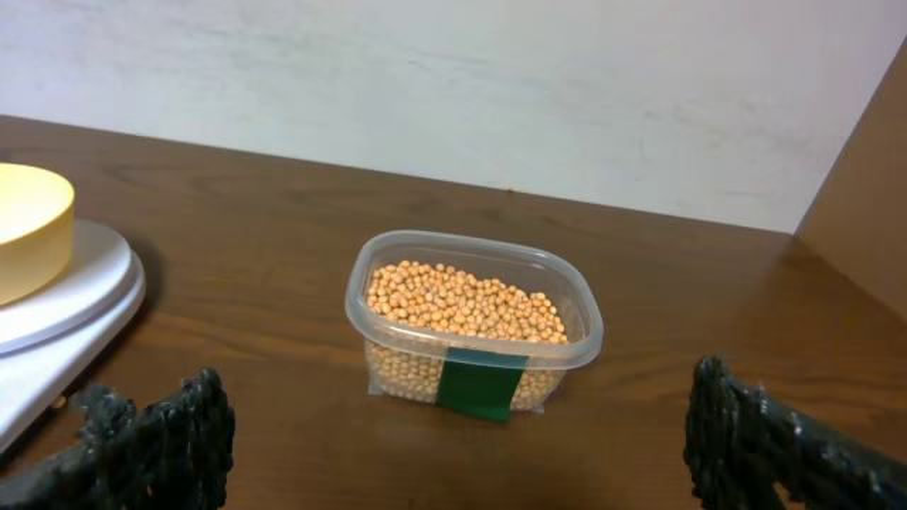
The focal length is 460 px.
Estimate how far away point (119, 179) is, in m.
0.49
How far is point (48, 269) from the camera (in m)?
0.27
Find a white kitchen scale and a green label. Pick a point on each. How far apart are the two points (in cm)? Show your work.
White kitchen scale: at (61, 323), depth ≈ 26.3 cm
Green label: at (476, 387), depth ≈ 27.5 cm
Gap across the image ≈ 24.4 cm
Depth gap = 27.5 - 26.3 = 1.2 cm
Total distance = √(gap across the image² + depth gap²) = √(24.4² + 1.2²) = 24.4 cm
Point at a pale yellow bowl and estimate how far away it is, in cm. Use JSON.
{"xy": [36, 191], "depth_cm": 29.5}
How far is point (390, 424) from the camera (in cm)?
28.1
